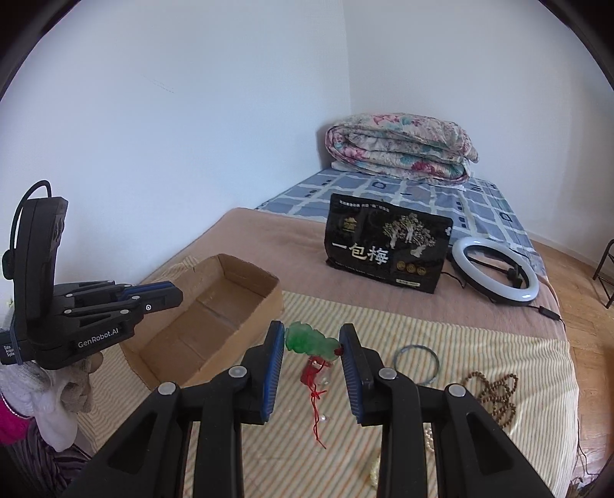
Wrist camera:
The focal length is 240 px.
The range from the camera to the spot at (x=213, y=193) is 64.7 centimeters.
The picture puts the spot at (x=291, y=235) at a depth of 60.2 centimeters.
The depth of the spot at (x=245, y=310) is 39.4 centimeters.
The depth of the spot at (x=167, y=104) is 40.1 centimeters.
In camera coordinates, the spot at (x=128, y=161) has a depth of 37.8 centimeters.
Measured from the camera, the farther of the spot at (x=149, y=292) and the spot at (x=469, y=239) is the spot at (x=469, y=239).
